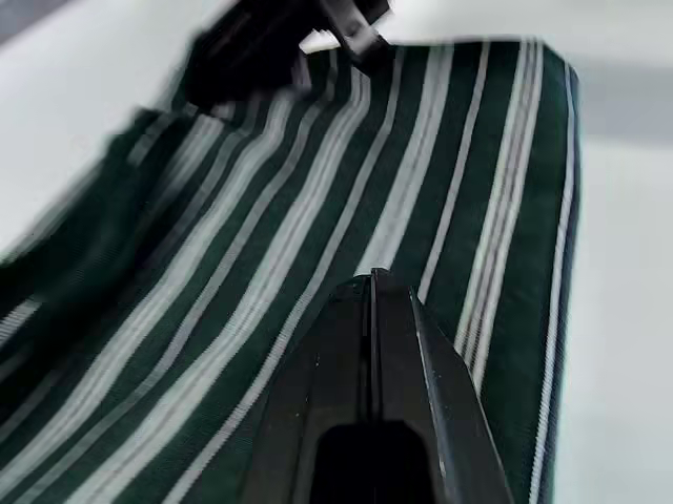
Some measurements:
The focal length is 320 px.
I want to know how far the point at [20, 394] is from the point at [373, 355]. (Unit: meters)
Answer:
0.200
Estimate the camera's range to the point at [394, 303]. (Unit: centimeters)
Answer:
7.3
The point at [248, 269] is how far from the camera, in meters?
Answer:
0.149
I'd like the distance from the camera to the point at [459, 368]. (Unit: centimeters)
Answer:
6.1
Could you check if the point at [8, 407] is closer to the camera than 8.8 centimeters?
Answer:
no
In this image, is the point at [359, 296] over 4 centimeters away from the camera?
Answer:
yes
